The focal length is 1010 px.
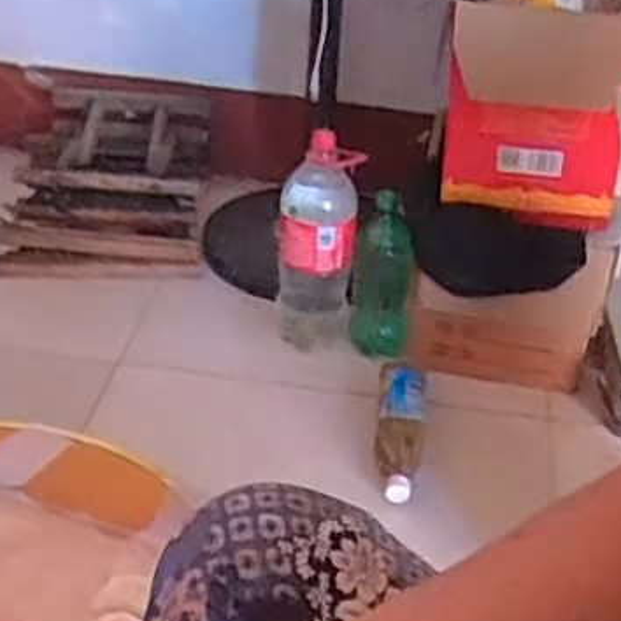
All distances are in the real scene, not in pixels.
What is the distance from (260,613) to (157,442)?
2.863 ft

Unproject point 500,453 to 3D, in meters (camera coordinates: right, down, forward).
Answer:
(0.262, 0.197, 1.386)

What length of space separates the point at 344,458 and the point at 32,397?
0.423m

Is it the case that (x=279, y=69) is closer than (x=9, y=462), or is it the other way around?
(x=9, y=462)

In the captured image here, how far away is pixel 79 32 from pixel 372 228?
2.800ft

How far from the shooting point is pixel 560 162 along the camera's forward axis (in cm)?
126.1

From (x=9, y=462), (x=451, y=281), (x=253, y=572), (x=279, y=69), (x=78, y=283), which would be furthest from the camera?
(x=279, y=69)

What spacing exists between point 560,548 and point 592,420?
107.1cm

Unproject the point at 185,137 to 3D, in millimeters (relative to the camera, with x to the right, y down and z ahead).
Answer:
(-223, -309, 1816)

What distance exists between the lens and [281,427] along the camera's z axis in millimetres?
1353

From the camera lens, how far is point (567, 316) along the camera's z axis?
1400mm

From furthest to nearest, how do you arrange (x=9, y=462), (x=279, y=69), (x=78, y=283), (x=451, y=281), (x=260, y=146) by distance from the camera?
(x=260, y=146) → (x=279, y=69) → (x=78, y=283) → (x=451, y=281) → (x=9, y=462)

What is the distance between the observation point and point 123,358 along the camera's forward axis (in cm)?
147.2

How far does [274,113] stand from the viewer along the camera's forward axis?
1923 millimetres

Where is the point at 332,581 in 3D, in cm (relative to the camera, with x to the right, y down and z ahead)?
(1.1, 12.9, 48.7)

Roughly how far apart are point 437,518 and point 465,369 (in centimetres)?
29.0

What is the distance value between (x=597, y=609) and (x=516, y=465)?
3.559 feet

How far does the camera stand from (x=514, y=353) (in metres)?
1.435

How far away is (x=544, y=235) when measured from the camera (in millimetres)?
1321

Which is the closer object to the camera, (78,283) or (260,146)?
(78,283)

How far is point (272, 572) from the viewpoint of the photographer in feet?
1.608

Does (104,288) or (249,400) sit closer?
(249,400)

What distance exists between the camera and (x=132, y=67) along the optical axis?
6.498ft
